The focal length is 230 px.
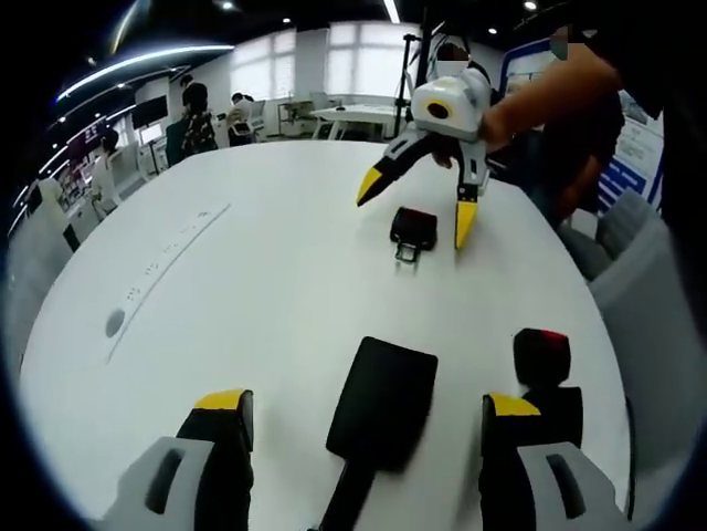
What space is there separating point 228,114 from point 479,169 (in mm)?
4086

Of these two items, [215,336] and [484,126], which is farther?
[484,126]

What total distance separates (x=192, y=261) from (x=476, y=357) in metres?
0.311

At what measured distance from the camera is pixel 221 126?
2461 millimetres

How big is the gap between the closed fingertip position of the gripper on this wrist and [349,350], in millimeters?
54

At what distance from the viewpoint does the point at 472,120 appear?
18.1 cm

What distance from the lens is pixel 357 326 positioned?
0.592 feet

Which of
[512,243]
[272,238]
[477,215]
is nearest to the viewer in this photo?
[272,238]

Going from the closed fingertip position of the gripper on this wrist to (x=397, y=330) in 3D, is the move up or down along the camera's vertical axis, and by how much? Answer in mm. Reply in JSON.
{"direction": "up", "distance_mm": 23}

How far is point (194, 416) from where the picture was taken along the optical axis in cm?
6.7

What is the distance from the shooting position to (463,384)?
0.149 metres

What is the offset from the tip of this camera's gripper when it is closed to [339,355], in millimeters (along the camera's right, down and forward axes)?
(-23, -8, 47)

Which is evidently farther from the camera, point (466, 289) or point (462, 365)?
point (466, 289)

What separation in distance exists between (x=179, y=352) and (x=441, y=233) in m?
0.309

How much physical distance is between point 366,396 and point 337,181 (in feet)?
1.142

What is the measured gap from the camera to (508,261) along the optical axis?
25.2 centimetres

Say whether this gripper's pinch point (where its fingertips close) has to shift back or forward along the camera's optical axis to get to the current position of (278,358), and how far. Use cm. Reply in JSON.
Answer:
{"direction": "forward", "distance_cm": 4.1}

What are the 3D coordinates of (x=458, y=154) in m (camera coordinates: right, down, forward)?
(0.114, -0.160, 0.241)

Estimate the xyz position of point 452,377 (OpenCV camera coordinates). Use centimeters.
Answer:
(6.2, 6.8, 15.3)

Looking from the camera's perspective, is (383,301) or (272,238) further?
(272,238)

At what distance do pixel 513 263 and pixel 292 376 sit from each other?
270 mm

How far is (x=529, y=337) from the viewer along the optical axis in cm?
15.0

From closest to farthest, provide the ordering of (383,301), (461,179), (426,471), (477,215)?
1. (426,471)
2. (383,301)
3. (461,179)
4. (477,215)

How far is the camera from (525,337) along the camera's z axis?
15.4 centimetres

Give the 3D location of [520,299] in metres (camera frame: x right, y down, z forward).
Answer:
(0.163, 0.015, 0.209)

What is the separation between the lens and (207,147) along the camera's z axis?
181.7 cm

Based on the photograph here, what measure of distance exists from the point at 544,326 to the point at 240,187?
50.1cm
